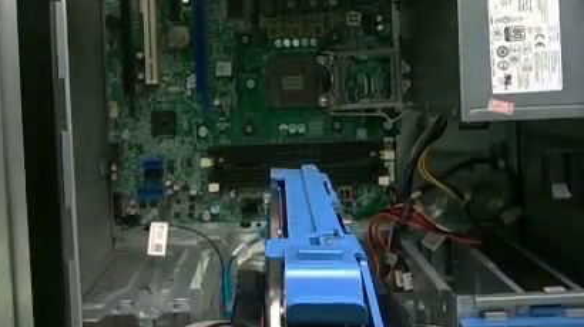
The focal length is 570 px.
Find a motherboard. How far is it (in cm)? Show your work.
Position in the image: (257, 67)
Edge pixels: (107, 83), (408, 83)
Size in pixels = 408 − 107 = 301 px
True size ≈ 24.9 cm
Depth = focal length × true size / size in pixels = 570 × 24.9 / 301 = 47.2 cm
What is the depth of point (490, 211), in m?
0.48
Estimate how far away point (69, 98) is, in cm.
32.9
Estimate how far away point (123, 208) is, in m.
0.48
